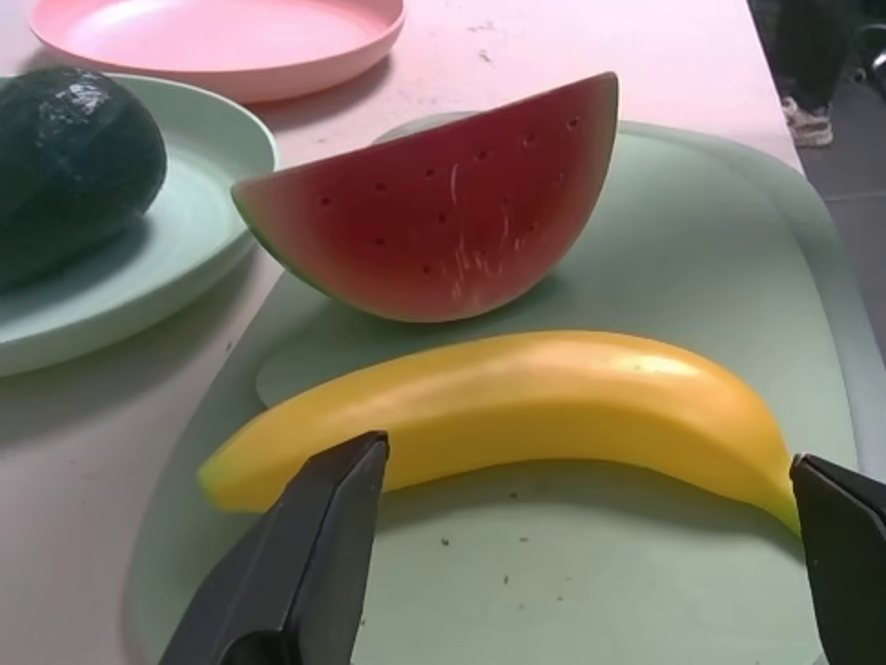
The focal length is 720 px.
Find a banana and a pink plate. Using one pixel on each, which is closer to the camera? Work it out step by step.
Banana: pixel (531, 410), depth ≈ 19.1 cm
Pink plate: pixel (223, 28), depth ≈ 42.7 cm
Depths: 19.1 < 42.7
Closer to the camera: banana
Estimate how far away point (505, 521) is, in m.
0.196
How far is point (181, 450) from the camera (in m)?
0.213
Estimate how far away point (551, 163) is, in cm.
24.1
